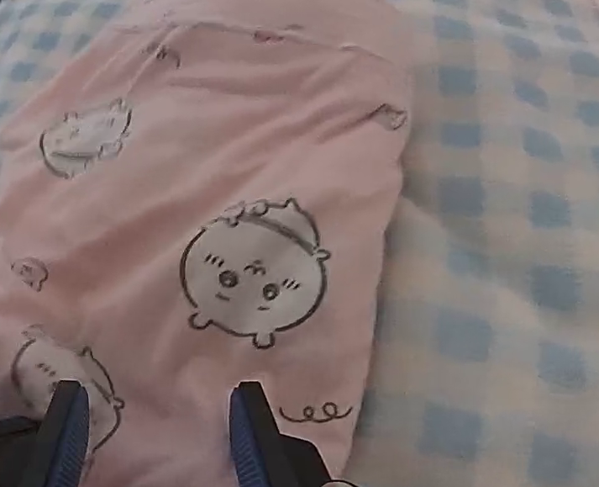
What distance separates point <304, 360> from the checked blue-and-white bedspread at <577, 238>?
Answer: 3.9 in.
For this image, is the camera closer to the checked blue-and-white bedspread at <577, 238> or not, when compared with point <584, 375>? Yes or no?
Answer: No.
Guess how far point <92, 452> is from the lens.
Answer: 4.7 in.
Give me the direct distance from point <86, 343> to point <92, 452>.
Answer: 1.2 in.
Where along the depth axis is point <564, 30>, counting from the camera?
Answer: 8.4 in.
